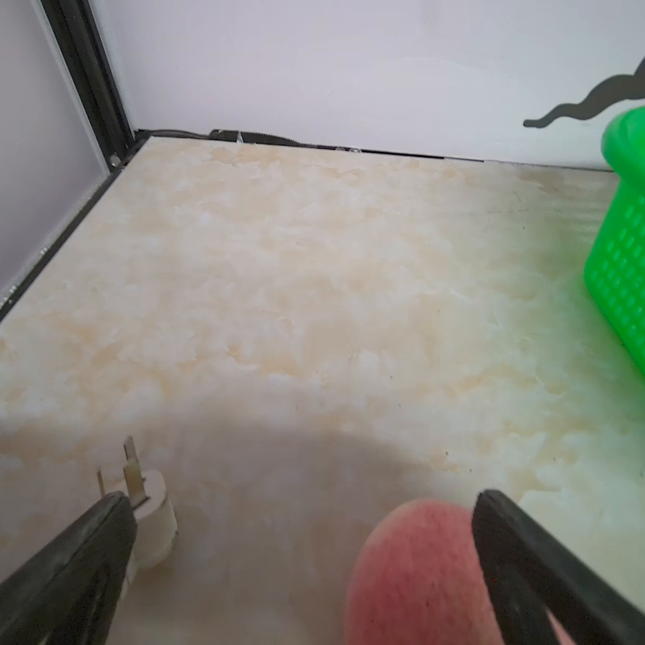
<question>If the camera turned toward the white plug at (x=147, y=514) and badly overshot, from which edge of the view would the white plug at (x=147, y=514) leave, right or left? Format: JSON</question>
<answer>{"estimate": "right"}</answer>
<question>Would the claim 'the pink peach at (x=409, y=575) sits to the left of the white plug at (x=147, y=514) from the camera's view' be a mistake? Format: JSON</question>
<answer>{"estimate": "yes"}</answer>
